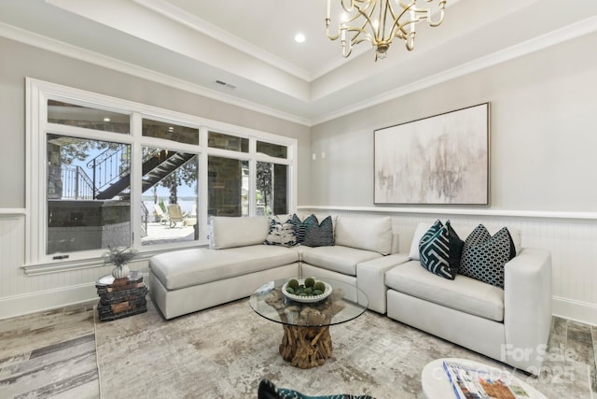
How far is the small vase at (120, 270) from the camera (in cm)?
258.8
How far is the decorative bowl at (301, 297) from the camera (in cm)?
182.4
